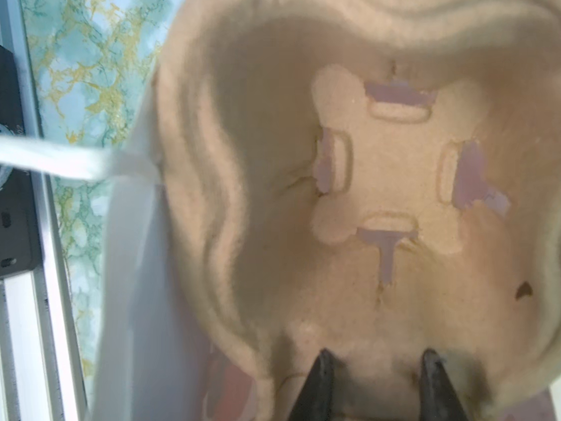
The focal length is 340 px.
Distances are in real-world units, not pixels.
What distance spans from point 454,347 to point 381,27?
3.26 inches

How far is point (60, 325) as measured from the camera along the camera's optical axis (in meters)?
0.342

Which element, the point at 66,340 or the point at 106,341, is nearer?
the point at 106,341

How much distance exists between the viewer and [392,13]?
5.9 centimetres

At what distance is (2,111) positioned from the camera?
36.0 centimetres

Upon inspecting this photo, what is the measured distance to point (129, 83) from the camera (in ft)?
1.194

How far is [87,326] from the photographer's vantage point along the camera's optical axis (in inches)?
13.39

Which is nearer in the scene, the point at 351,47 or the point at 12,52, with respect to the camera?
the point at 351,47

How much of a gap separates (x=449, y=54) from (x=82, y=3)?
41.9cm

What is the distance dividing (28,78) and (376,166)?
386 millimetres

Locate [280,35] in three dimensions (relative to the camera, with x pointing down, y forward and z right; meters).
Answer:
(-0.035, 0.072, 0.000)

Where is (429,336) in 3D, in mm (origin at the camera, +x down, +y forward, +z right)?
(35, 95, 44)

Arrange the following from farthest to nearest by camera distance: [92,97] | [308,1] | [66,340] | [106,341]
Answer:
[92,97], [66,340], [106,341], [308,1]

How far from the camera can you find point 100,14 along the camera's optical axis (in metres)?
0.374

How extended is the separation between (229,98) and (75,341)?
328 millimetres

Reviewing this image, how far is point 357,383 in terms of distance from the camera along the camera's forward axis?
9.3 cm

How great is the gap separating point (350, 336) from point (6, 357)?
34.5cm

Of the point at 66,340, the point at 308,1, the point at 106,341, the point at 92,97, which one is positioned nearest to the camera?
the point at 308,1

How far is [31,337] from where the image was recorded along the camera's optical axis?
343mm

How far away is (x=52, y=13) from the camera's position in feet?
1.237

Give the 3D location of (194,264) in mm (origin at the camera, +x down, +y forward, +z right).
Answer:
(11, 87, -19)

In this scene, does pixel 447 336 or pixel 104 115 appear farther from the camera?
pixel 104 115
